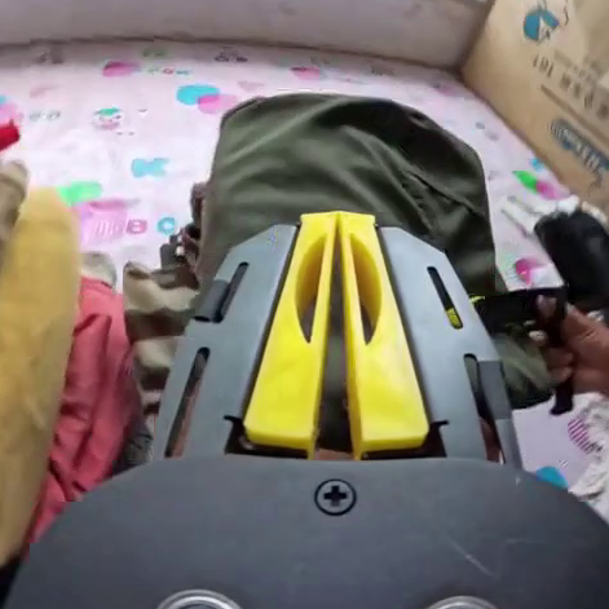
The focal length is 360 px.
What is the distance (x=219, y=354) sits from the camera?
80 mm

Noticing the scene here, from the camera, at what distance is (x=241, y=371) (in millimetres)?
77

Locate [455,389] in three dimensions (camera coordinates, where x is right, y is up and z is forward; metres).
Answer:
(0.031, -0.019, 0.072)

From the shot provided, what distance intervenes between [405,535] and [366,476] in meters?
0.011

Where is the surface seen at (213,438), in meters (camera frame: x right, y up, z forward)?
(-0.017, -0.026, 0.068)

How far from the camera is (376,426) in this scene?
6.9 centimetres

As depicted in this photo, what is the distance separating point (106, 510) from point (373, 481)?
0.142 ft

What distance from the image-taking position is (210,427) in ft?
0.226

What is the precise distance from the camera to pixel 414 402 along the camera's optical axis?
7.2cm

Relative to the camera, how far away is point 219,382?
0.076m

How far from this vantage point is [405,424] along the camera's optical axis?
6.9 cm

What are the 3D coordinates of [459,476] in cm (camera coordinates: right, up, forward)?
(2.5, -2.9, 5.4)

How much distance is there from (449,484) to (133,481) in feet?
0.167

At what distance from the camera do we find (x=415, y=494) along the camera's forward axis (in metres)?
0.053

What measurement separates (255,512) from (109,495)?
0.025 m

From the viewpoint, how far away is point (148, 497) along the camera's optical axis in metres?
0.054
